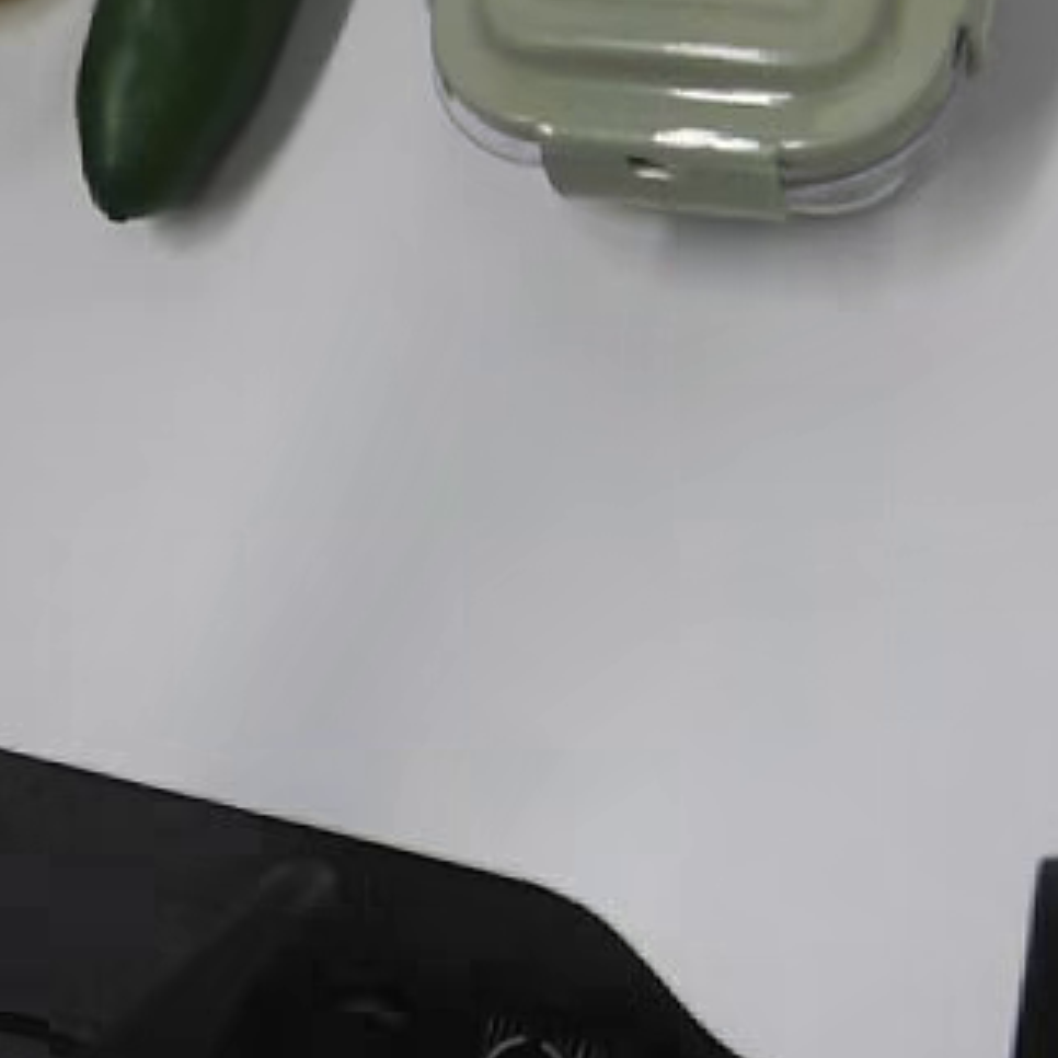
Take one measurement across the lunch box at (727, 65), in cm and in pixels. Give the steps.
True span ≈ 9.9 cm
Edge pixels: (435, 65), (974, 65)
Span in pixels = 974 - 435 = 539 px
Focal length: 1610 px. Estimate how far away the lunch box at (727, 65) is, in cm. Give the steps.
Depth = focal length × true span / span in pixels = 1610 × 9.9 / 539 = 29.6 cm
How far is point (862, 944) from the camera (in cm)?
31.0
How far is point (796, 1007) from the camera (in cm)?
31.1
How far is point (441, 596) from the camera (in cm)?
34.2
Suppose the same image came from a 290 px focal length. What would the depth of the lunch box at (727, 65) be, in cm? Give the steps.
Depth = focal length × true span / span in pixels = 290 × 9.9 / 539 = 5.3 cm
